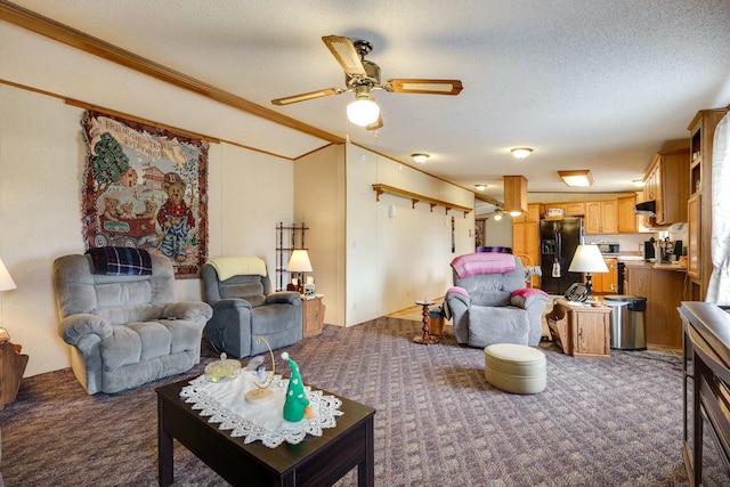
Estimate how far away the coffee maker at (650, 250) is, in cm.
572.3
